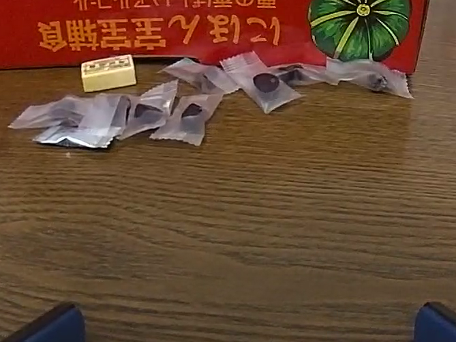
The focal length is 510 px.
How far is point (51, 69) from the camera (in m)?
0.309
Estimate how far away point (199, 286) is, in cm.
17.0
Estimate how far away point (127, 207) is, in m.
0.201
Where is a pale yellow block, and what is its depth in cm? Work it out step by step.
Location: (110, 75)
Opposite edges: (80, 78), (135, 69)
Size in the image = √((135 − 80)² + (78 − 69)²) = 56 px
Real size ≈ 3.2 cm
Distance = focal length × real size / size in the image = 510 × 3.2 / 56 = 29.1 cm
